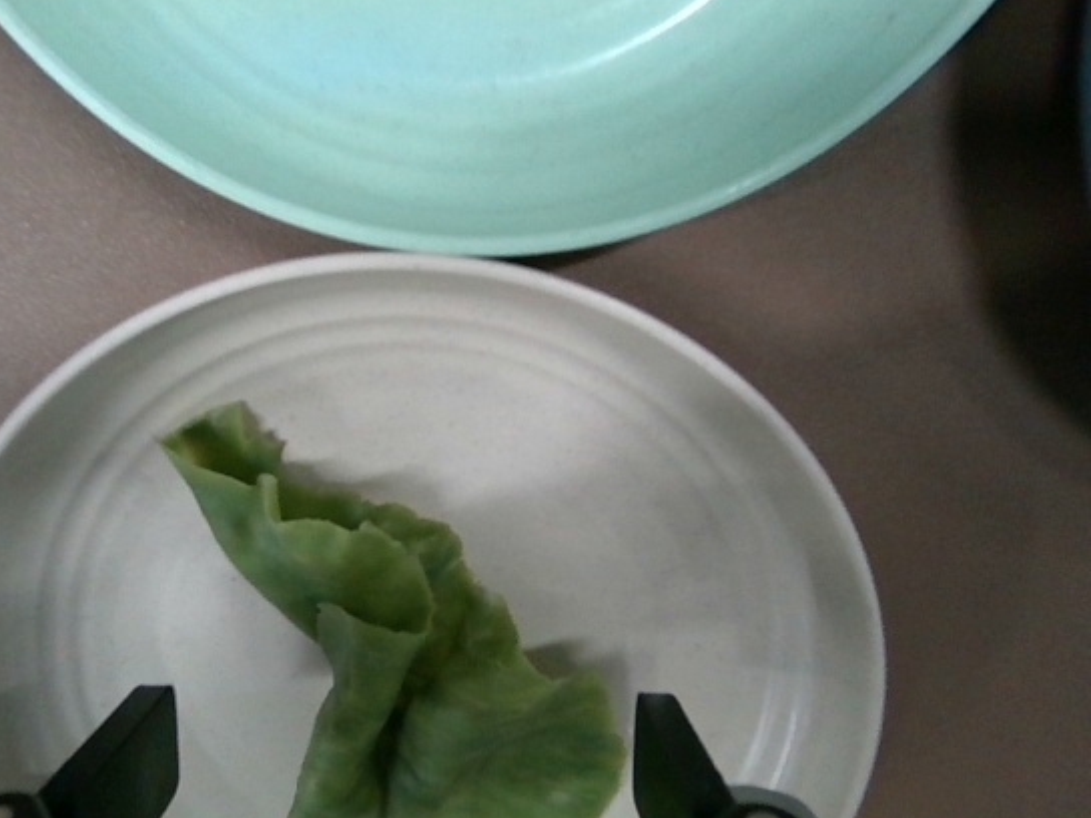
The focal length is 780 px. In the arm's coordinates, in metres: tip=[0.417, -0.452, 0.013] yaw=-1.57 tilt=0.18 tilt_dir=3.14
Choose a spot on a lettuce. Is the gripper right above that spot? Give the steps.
Lettuce: at (398, 708)
Where the gripper would land: (406, 729)
Offset right in the image ~ -0.002 m
Offset up in the image ~ 0.007 m
Image right, in the arm's axes = (cos(yaw), sin(yaw)) = (cos(-1.57), sin(-1.57)) = (0.001, -1.000)
Image up, in the arm's axes = (-sin(yaw), cos(yaw)) = (1.000, 0.001)
Move = offset right * image right + offset up * image up = -0.002 * (0.001, -1.000) + 0.007 * (1.000, 0.001) = (0.007, 0.002) m
Goal = tip + move = (0.417, -0.452) + (0.007, 0.002) = (0.424, -0.450) m
Distance to move = sqrt(0.007**2 + 0.002**2) = 0.007 m
Lined up (within 0.02 m)? 0.007 < 0.02, so yes
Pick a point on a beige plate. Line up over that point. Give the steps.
Beige plate: at (690, 488)
Where the gripper would land: (406, 729)
Offset right in the image ~ 0.060 m
Offset up in the image ~ 0.049 m
Image right, in the arm's axes = (cos(yaw), sin(yaw)) = (cos(-1.57), sin(-1.57)) = (0.001, -1.000)
Image up, in the arm's axes = (-sin(yaw), cos(yaw)) = (1.000, 0.001)
Move = offset right * image right + offset up * image up = 0.060 * (0.001, -1.000) + 0.049 * (1.000, 0.001) = (0.049, -0.060) m
Goal = tip + move = (0.417, -0.452) + (0.049, -0.060) = (0.466, -0.512) m
Distance to move = sqrt(0.049**2 + (-0.060)**2) = 0.077 m
Lined up before moving (within 0.02 m)? 0.077 >= 0.02, so no
